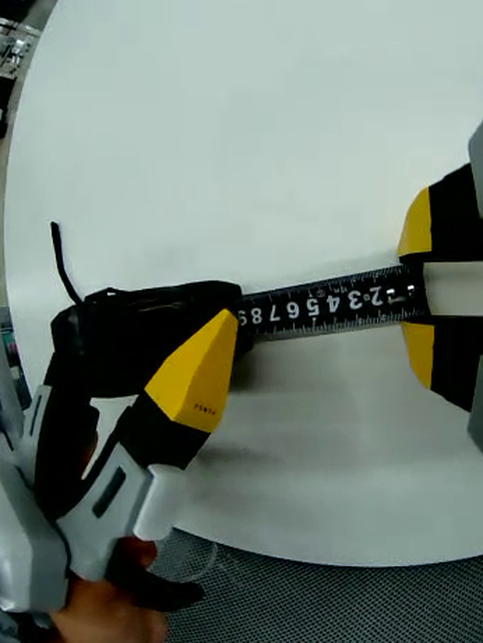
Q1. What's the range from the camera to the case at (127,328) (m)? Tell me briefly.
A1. Around 0.113 meters.

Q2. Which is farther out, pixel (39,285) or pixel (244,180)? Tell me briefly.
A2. Pixel (39,285) is the farther one.

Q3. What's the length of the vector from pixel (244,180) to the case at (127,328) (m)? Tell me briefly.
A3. Estimated: 0.098 meters.

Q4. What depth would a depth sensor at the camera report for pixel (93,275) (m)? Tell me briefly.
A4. Close to 0.227 meters.

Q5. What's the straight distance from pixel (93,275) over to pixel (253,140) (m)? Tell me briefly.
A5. It's about 0.170 meters.

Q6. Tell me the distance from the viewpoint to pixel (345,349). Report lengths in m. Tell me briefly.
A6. The depth is 0.137 meters.

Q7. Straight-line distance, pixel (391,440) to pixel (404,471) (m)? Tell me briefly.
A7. Straight line: 0.025 meters.

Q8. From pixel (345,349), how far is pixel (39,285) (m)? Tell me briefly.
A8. 0.340 meters

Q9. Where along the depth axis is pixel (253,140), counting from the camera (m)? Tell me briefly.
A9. Approximately 0.139 meters.

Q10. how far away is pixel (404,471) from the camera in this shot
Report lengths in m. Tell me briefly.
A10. I'd estimate 0.132 meters.

